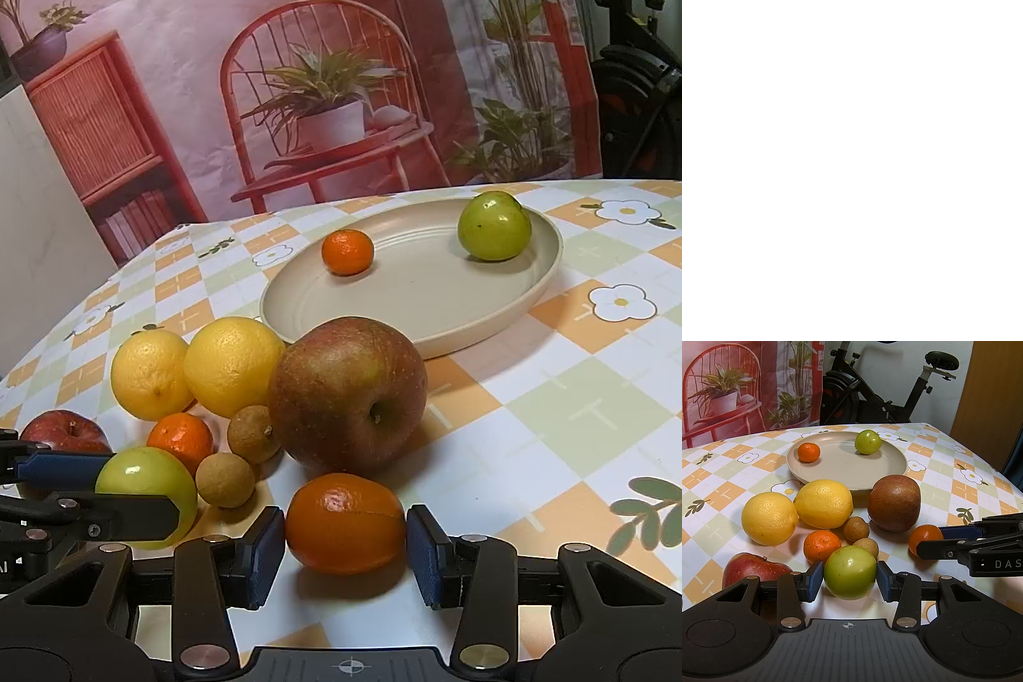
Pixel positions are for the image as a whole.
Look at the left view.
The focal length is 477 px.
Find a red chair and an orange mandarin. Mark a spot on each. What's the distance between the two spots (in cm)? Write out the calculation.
Red chair: pixel (342, 157), depth ≈ 89.5 cm
Orange mandarin: pixel (345, 523), depth ≈ 13.6 cm
Offset across the image ≈ 55.6 cm
Depth offset = 89.5 - 13.6 = 75.9 cm
Straight-line distance = √(offset across the image² + depth offset²) = √(55.6² + 75.9²) = 94.1 cm
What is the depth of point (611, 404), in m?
0.187
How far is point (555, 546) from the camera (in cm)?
15.1
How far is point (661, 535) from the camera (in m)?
0.137
